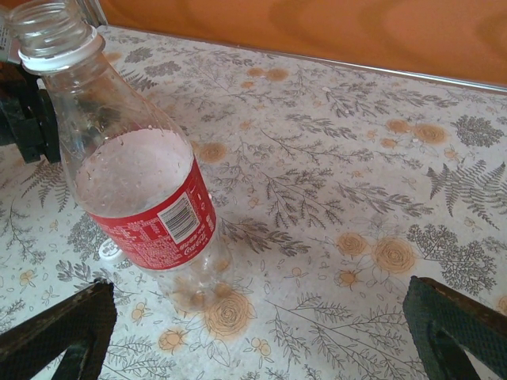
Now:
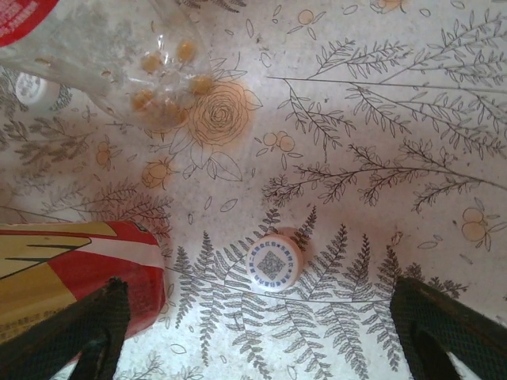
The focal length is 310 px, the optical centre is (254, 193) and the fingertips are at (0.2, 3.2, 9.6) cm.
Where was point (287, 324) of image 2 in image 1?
out of view
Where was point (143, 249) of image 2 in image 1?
out of view
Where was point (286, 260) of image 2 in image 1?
out of view
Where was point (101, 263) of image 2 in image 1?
out of view
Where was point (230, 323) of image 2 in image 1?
out of view
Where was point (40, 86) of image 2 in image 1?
[118, 252]
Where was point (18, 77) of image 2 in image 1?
[106, 240]
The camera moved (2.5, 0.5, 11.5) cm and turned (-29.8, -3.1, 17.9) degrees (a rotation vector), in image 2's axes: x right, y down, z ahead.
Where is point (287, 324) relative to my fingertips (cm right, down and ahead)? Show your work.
Match in image 1: out of view, so can't triangulate
Depth by eye: about 16.9 cm
Right of the camera: about 1.8 cm
Down from the camera: about 7.3 cm
Offset = (right, down, depth) - fingertips = (1.8, 7.3, 16.9) - (0.2, 3.2, 9.6) = (1.6, 4.1, 7.3) cm
Between the fingers? no
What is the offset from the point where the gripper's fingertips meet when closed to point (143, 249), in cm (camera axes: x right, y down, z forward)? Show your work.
Match in image 1: out of view, so can't triangulate
Depth by eye: about 16.8 cm
Right of the camera = (x - centre x) * depth / focal length = (143 - 254) * 16.8 / 310 = -6.0 cm
Down from the camera = (y - centre y) * depth / focal length = (249 - 193) * 16.8 / 310 = 3.0 cm
Offset = (right, down, depth) - fingertips = (-6.0, 3.0, 16.8) - (0.2, 3.2, 9.6) = (-6.2, -0.2, 7.2) cm
Between the fingers? no
